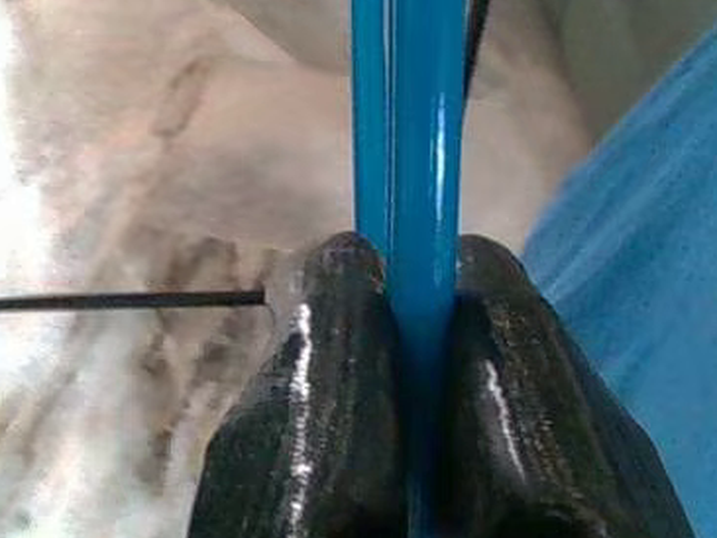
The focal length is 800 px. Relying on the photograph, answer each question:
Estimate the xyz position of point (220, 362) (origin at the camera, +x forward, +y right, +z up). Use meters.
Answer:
(0.849, -0.147, -0.099)

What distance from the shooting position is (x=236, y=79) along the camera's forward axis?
1036mm

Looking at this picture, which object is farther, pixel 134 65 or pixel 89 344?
pixel 134 65

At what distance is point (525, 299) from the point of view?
0.076m

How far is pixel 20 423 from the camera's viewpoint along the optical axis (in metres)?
0.781

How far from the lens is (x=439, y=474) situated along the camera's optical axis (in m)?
0.076

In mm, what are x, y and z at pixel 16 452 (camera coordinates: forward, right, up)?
(768, -333, -178)

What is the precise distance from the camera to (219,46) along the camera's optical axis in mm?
1059

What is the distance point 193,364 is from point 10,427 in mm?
189

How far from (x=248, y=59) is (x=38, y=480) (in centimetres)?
59.2

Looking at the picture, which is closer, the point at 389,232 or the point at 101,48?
the point at 389,232

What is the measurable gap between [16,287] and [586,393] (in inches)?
34.18

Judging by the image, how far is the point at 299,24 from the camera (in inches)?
43.57

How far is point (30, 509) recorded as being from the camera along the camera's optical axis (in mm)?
745

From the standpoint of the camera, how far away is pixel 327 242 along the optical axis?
0.292ft

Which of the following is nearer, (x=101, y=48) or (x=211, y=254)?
(x=211, y=254)

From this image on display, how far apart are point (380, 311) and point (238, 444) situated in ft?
0.064
